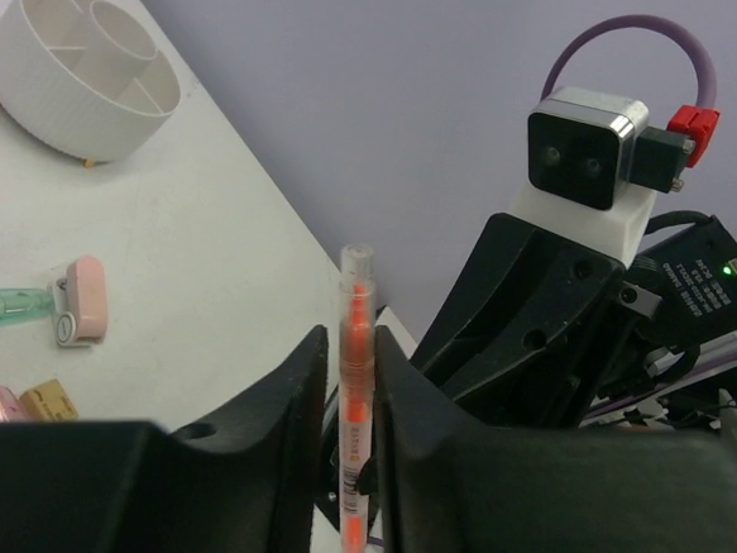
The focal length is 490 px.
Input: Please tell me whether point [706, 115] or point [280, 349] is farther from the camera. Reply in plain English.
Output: As for point [706, 115] and point [280, 349], the farther away is point [280, 349].
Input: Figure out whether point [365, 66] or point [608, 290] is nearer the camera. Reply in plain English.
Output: Of point [365, 66] and point [608, 290], the one nearer the lens is point [608, 290].
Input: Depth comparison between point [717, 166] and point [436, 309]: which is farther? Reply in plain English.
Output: In terms of distance to the camera, between point [717, 166] and point [436, 309] the larger belongs to point [436, 309].
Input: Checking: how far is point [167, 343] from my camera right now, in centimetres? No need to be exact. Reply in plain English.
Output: Point [167, 343] lies at roughly 45 cm from the camera.
